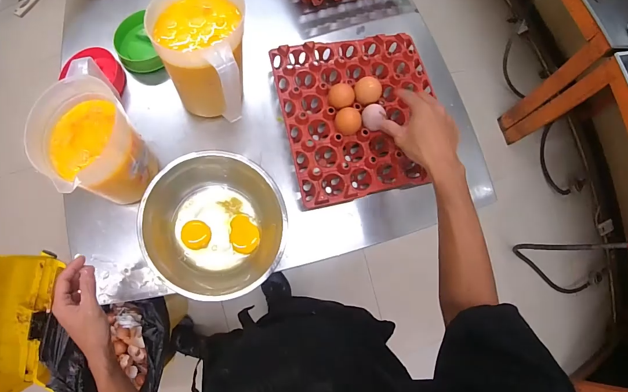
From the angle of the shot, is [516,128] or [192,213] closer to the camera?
[192,213]

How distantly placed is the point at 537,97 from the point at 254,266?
1.509m

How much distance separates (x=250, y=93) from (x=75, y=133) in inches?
12.82

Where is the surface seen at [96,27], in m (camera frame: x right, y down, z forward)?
(-0.464, -0.358, 0.603)

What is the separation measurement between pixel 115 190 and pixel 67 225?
0.185 metres

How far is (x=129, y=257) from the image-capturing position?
53.4 cm

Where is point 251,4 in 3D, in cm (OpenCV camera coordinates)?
(-12.4, -40.2, 66.5)

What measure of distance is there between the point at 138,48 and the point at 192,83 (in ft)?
0.745

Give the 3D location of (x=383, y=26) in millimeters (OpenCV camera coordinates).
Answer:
(157, -353, 688)

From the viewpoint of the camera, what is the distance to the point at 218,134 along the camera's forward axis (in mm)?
594

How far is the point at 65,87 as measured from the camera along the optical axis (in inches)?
14.19

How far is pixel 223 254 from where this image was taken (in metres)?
0.548

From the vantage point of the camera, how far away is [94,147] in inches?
15.51

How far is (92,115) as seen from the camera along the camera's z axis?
0.399m

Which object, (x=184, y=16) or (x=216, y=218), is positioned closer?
(x=184, y=16)

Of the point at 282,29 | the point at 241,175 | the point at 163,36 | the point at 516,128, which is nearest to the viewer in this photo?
the point at 163,36

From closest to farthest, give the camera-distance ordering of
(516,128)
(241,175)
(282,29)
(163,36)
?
1. (163,36)
2. (241,175)
3. (282,29)
4. (516,128)

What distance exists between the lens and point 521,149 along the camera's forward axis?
1.712 metres

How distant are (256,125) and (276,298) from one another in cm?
86.8

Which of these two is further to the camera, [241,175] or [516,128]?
[516,128]

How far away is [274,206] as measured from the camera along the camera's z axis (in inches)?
21.78

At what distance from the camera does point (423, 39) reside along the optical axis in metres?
0.704

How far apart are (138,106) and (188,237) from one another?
268mm
